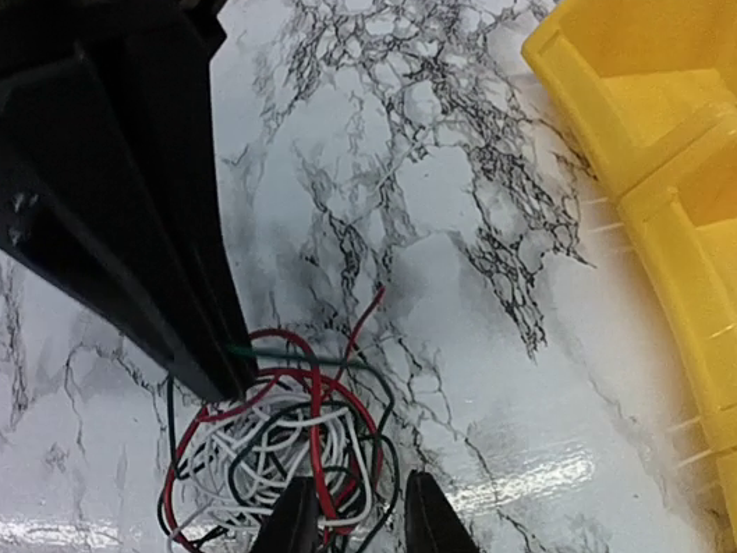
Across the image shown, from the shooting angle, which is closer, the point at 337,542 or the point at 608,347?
the point at 337,542

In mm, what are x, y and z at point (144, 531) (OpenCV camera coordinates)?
(-99, 115, 179)

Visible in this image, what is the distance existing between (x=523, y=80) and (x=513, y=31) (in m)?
0.06

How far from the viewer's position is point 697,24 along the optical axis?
0.773 ft

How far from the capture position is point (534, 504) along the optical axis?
173 mm

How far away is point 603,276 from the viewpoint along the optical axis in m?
0.22

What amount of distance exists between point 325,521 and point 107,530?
10.6cm

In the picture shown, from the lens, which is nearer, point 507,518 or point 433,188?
point 507,518

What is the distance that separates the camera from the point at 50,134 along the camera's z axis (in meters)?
0.07

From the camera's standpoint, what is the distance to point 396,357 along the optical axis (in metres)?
0.21

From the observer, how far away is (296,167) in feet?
0.86

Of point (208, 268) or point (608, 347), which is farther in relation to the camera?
point (608, 347)

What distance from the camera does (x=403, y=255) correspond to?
0.23m

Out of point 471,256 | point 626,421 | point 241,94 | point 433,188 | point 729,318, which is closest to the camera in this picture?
point 729,318

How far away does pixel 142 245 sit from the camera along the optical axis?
0.08m

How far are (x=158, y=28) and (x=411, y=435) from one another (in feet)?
0.56

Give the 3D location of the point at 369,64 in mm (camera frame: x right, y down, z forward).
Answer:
(1, -141, 299)

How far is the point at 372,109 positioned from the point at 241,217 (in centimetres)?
10.3

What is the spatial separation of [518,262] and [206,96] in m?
0.17

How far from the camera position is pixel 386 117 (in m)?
0.28

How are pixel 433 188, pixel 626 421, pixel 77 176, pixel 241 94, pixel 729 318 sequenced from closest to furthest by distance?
1. pixel 77 176
2. pixel 729 318
3. pixel 626 421
4. pixel 433 188
5. pixel 241 94

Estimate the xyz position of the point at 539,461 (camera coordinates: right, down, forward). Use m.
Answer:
(0.071, 0.077, 0.181)

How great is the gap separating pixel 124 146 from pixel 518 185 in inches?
8.26
